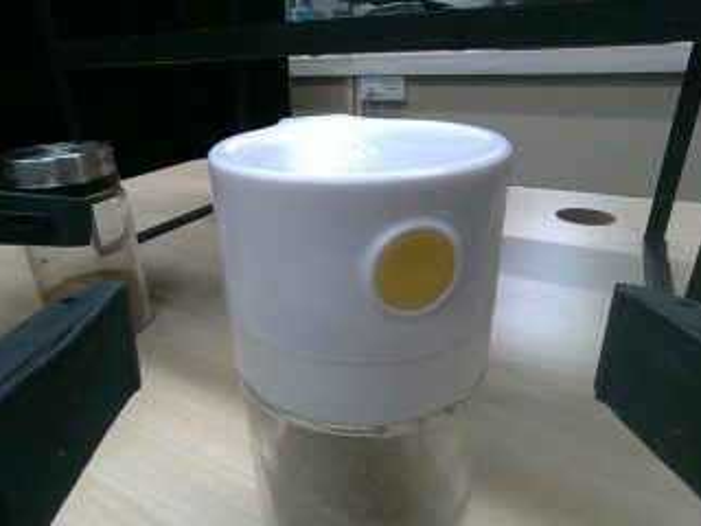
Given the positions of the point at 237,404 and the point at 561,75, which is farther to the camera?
the point at 561,75

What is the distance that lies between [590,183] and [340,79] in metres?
0.95

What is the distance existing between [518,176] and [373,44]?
153.0cm

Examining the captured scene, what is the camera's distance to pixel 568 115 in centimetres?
152.7

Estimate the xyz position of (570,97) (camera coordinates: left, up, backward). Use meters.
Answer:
(-0.677, 0.511, -1.508)

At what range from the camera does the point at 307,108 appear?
6.313 ft

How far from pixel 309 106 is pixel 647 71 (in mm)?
1133

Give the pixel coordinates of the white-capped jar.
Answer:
(360,264)

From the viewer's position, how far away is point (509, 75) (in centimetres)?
156.3

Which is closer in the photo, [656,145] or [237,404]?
[237,404]

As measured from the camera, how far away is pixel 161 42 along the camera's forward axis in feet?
1.08

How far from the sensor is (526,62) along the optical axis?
1.51 meters

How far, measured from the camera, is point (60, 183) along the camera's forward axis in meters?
0.27

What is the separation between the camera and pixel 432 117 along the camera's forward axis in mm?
1732

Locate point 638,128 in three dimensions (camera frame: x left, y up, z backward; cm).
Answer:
(-85.0, 39.9, -145.7)

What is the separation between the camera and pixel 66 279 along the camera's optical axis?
29.3 centimetres

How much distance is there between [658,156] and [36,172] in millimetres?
1642
